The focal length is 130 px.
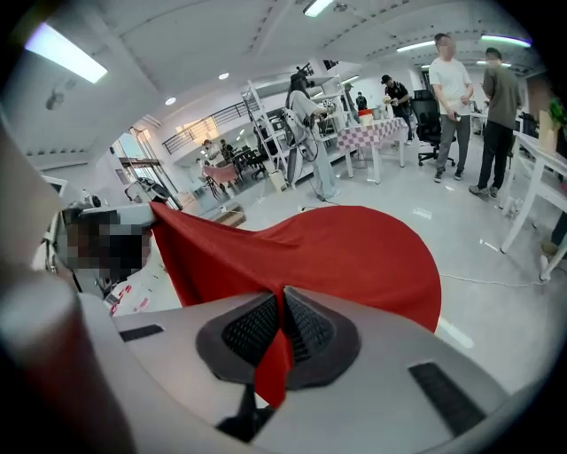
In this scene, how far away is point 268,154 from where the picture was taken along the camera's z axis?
95.66 inches

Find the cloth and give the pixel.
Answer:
(345,254)

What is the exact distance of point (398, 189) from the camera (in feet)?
4.317

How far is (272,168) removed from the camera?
2.463 m

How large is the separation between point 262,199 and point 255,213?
1.446 feet

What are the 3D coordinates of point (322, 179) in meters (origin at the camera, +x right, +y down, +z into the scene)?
(0.443, -0.602, 1.637)

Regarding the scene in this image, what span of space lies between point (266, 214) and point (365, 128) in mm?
1744

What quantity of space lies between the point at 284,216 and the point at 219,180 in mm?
2145

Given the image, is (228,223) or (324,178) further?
(228,223)

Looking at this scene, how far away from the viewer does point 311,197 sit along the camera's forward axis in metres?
1.918

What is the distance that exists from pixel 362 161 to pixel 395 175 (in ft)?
2.825

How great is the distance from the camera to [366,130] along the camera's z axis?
1.211 metres

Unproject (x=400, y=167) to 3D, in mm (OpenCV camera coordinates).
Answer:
(1776, -938, 1647)

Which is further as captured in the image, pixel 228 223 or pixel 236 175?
pixel 236 175

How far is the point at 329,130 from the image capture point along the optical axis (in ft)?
9.427

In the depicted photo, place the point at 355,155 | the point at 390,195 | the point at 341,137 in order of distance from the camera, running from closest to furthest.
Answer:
the point at 390,195, the point at 341,137, the point at 355,155

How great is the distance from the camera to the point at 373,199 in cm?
136.1

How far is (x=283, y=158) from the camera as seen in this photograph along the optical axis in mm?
2080
